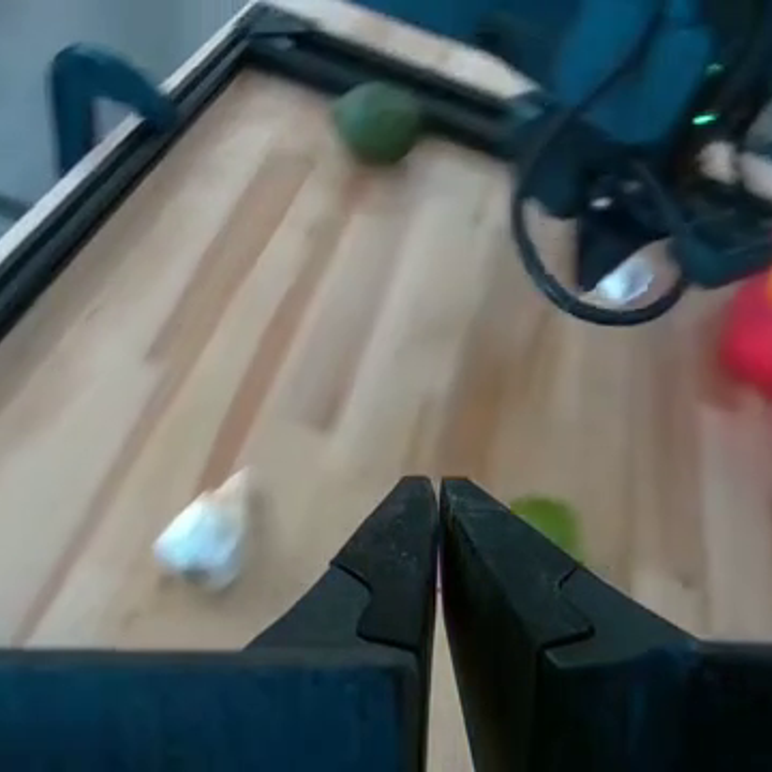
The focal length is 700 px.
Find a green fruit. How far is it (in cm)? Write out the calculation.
Position in the image: (376, 114)
Edge pixels: (357, 86), (403, 155)
Apparent size = sqrt((403 - 357)^2 + (155 - 86)^2) = 83 px
Actual size ≈ 6.2 cm
Depth = focal length * actual size / apparent size = 700 * 6.2 / 83 = 52.3 cm
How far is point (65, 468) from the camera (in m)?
0.33
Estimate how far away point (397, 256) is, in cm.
48.7
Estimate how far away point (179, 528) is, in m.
0.30
